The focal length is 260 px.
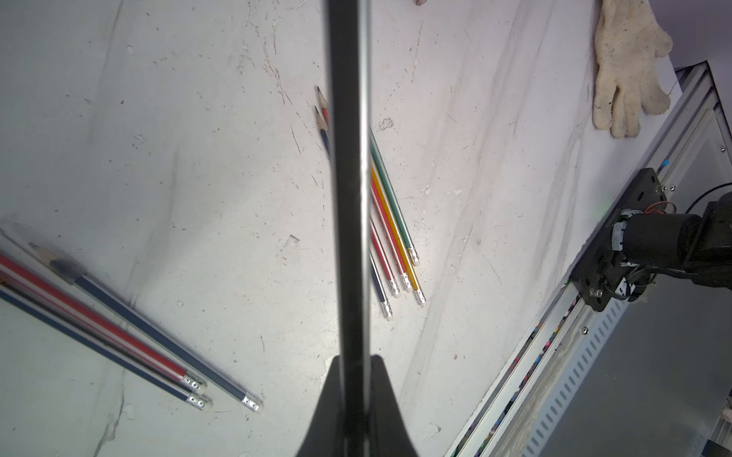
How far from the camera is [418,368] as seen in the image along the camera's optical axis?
25.8 centimetres

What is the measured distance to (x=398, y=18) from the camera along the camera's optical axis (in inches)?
9.16

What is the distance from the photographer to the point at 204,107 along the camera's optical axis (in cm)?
18.7

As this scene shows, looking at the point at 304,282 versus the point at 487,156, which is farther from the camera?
the point at 487,156

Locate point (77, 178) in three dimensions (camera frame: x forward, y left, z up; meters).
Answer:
(0.166, 0.183, 0.029)

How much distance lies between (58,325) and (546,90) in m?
0.477

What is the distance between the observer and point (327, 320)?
0.225 metres

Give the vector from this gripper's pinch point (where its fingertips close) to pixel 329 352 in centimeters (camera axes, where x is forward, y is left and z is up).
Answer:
(13.2, 2.8, -5.5)

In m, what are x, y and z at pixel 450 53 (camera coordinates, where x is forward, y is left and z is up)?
(0.253, -0.088, 0.158)

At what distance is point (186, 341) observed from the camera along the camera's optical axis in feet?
0.628

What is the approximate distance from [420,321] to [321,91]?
0.218 metres

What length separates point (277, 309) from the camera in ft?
0.692

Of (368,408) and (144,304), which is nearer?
(368,408)

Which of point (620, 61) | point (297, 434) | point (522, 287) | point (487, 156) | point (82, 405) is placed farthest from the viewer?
point (620, 61)

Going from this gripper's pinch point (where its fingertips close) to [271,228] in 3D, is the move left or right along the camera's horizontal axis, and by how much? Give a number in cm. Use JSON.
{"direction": "left", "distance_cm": 7.2}

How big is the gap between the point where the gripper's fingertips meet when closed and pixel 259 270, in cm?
13.7

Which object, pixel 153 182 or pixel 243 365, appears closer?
pixel 153 182

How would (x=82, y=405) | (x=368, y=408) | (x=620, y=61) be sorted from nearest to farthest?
(x=368, y=408)
(x=82, y=405)
(x=620, y=61)

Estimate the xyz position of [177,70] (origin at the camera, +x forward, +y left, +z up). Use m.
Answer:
(0.180, 0.128, 0.102)

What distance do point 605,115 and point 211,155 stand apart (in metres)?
0.452

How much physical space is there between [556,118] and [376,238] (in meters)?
0.264

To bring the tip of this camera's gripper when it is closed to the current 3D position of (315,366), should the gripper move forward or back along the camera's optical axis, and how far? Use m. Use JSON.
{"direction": "forward", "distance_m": 0.128}

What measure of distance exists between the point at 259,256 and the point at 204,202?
5.4 centimetres

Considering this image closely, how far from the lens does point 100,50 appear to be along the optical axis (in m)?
0.166

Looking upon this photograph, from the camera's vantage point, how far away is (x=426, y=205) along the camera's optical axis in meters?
0.252

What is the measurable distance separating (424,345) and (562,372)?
0.721ft

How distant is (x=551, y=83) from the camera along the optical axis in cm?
30.0
